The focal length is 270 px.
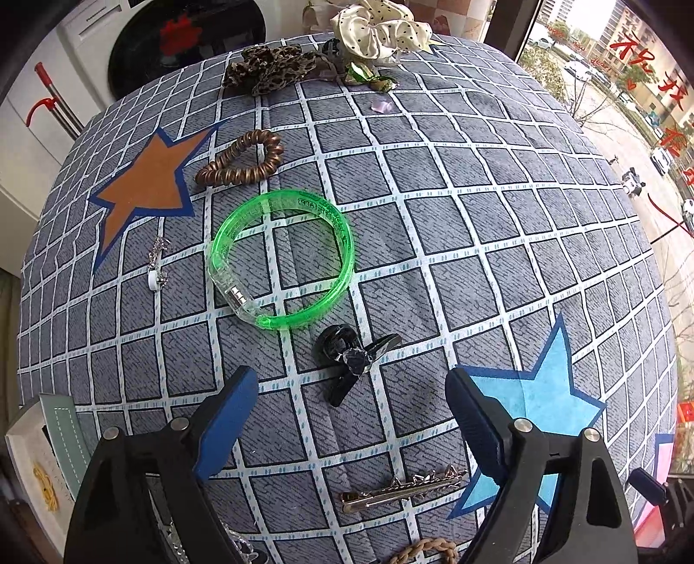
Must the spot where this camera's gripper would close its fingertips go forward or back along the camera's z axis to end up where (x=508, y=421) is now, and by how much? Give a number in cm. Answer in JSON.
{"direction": "back", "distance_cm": 6.3}

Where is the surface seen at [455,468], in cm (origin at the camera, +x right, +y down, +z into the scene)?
(5.5, 9.0, 11.0)

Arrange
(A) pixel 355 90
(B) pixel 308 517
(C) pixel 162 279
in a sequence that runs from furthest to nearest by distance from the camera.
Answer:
(A) pixel 355 90, (C) pixel 162 279, (B) pixel 308 517

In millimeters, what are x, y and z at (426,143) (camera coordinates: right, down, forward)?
(56, -112, 168)

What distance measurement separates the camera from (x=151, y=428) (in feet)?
0.367

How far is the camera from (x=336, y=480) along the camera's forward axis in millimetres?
109

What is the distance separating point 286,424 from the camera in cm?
11.7

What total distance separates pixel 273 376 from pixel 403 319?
0.071 m

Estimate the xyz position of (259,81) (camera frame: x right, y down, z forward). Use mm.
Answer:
(-81, -192, 171)

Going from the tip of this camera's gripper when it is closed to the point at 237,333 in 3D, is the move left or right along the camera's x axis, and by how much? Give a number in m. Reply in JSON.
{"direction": "left", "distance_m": 0.058}

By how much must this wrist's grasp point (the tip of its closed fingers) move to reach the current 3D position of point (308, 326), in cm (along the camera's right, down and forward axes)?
(-2.0, -2.0, 0.1)

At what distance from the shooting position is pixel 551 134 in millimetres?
189

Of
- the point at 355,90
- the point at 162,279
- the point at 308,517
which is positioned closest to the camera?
the point at 308,517

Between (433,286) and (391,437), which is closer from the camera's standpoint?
(391,437)

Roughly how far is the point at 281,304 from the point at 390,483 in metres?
0.107

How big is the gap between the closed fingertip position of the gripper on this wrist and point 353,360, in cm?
1.7

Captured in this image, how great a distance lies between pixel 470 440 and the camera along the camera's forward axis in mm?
79

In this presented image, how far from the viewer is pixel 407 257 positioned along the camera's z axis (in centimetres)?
14.2

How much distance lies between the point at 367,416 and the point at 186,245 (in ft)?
0.473

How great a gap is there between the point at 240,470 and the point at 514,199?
0.244 meters

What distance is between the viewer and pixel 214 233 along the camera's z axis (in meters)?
0.147

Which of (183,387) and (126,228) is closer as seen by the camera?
(183,387)

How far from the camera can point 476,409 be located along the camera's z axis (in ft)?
0.253

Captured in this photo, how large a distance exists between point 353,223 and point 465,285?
72mm

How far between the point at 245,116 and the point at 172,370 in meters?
0.204

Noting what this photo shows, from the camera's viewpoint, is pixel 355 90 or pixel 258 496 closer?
pixel 258 496

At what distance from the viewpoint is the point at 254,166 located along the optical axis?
0.492ft
